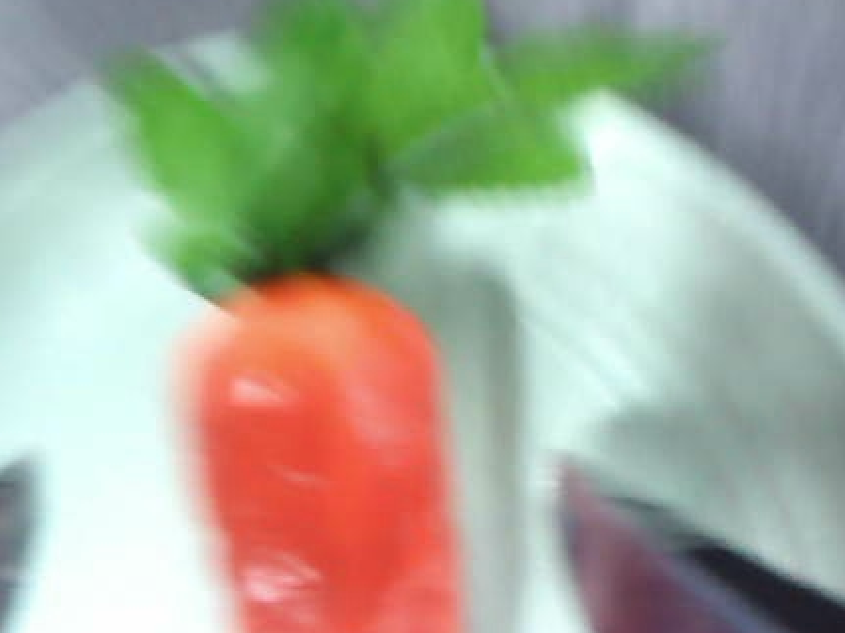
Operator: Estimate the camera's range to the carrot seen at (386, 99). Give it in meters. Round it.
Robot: approximately 0.13 m
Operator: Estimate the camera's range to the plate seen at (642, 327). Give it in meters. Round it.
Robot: approximately 0.15 m
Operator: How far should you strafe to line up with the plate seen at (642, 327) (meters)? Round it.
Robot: right: 0.06 m
